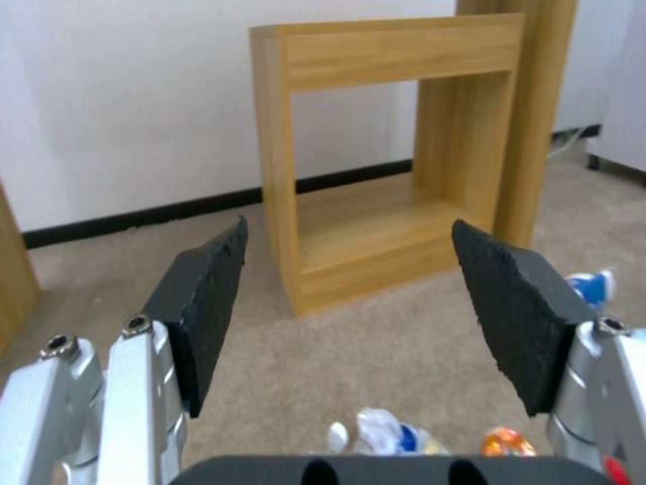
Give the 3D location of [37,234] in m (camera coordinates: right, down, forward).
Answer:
(-0.965, -0.022, 1.083)

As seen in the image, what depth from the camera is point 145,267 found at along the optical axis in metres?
0.98

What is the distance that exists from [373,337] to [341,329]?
2.86 inches

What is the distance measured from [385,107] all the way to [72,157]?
1.15 metres

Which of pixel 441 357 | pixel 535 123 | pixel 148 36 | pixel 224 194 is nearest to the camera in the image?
pixel 441 357

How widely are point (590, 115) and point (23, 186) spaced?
2577 mm

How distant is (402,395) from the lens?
59.9 cm

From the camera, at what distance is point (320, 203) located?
40.39 inches

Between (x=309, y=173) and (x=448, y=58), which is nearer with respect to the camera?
(x=448, y=58)

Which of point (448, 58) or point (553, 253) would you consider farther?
point (553, 253)

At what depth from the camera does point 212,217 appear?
1223 mm

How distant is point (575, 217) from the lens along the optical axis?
3.544ft

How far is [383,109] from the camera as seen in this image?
4.439 feet

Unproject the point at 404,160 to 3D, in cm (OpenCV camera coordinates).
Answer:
(36.7, -27.8, 146.0)

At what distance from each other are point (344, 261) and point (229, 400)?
0.34 meters

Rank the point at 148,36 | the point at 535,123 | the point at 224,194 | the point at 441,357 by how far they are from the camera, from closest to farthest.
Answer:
the point at 441,357 → the point at 535,123 → the point at 148,36 → the point at 224,194

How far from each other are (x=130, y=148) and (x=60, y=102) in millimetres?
209

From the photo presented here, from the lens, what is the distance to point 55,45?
963 millimetres

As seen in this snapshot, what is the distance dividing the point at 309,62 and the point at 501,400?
1.924ft

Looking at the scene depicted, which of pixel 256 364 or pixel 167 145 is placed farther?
pixel 167 145

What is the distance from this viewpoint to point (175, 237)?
3.662 feet

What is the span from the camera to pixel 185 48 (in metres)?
1.07

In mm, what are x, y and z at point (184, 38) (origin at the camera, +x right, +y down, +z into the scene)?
(-459, -507, 1061)
